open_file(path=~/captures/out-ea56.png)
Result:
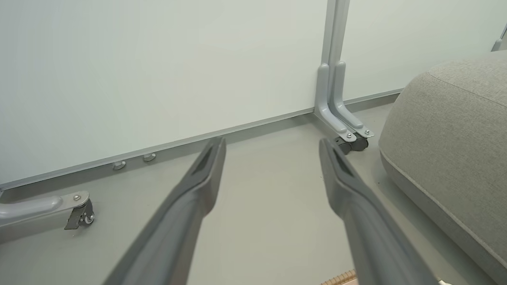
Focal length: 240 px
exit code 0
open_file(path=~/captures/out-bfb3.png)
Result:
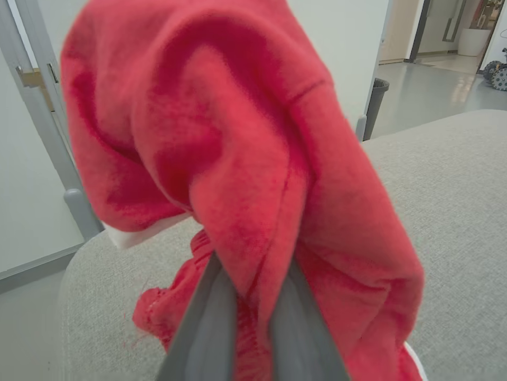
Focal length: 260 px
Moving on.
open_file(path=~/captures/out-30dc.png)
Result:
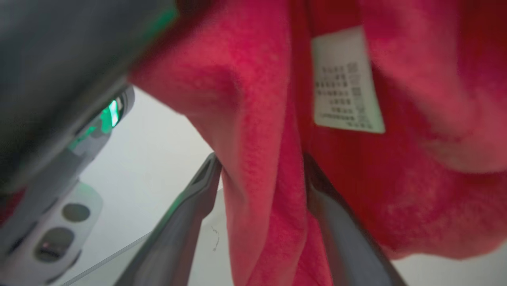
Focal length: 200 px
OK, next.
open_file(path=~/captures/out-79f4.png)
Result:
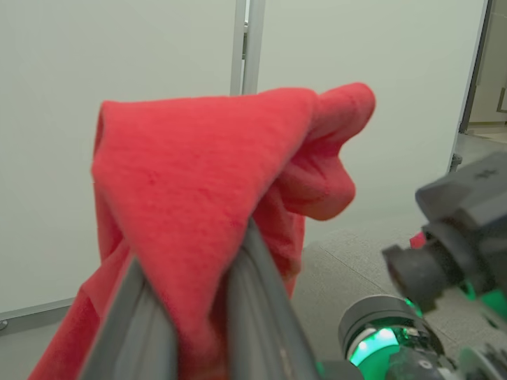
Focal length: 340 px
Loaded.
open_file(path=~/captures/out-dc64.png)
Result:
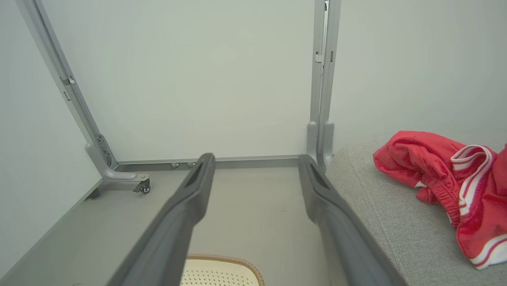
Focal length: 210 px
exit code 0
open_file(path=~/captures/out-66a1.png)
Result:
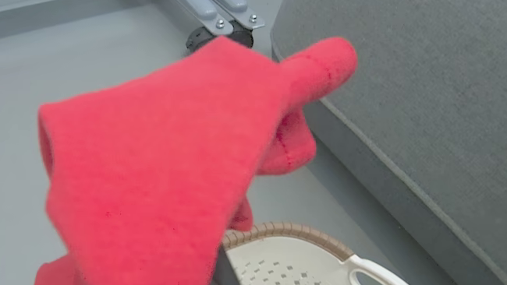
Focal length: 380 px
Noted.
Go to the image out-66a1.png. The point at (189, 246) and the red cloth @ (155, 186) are 0.014 metres apart.
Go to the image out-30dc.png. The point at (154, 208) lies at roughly 0.645 metres from the camera.
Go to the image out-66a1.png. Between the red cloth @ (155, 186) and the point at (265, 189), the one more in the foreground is the red cloth @ (155, 186).
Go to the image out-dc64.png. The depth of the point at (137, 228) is 0.766 metres.
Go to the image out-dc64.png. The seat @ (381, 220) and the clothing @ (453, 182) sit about 0.110 metres from each other.
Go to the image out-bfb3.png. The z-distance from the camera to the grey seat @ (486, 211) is 0.320 metres.
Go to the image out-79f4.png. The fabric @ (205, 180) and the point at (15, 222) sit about 0.778 metres from each other.
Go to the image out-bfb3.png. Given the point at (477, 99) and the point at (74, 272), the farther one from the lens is the point at (477, 99).
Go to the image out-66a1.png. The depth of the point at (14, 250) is 0.376 metres.
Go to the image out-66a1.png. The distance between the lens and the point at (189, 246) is 0.070 metres.
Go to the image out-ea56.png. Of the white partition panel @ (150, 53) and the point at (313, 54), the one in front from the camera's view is the white partition panel @ (150, 53).
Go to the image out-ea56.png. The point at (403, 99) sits 0.488 metres from the camera.
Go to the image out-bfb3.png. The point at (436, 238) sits 0.286 metres from the camera.
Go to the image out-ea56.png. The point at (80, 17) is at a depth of 0.460 metres.
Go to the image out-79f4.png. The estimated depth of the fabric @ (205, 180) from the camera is 0.079 metres.
